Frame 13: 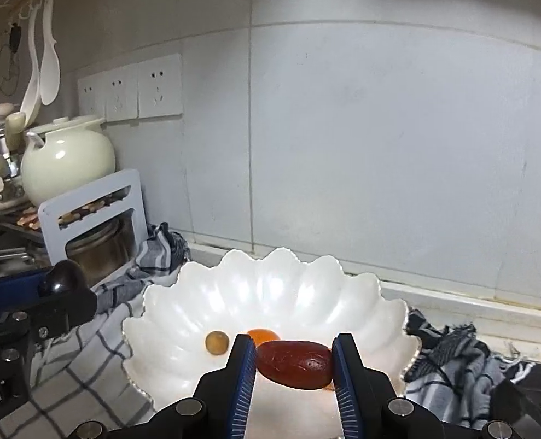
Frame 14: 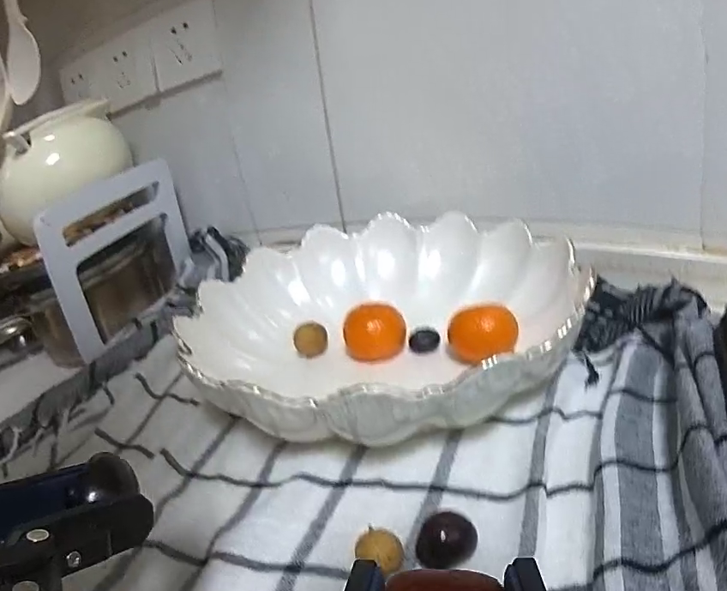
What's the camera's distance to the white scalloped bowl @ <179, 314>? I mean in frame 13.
~14.3 inches.
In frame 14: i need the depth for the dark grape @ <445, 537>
~8.1 inches.
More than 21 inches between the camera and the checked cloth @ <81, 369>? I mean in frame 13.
Nope.
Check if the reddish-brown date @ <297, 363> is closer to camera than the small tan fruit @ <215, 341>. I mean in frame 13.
Yep.
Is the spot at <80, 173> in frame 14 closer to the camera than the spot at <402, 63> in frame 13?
Nope.
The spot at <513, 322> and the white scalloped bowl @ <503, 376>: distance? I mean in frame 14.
~3.7 inches.
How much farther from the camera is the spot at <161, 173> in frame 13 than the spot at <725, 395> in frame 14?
11.4 inches.
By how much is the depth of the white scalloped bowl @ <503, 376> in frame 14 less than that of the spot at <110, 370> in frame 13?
2.9 inches.
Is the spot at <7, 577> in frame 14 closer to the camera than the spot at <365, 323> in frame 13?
Yep.
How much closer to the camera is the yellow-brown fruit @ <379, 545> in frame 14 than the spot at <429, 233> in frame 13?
6.3 inches.
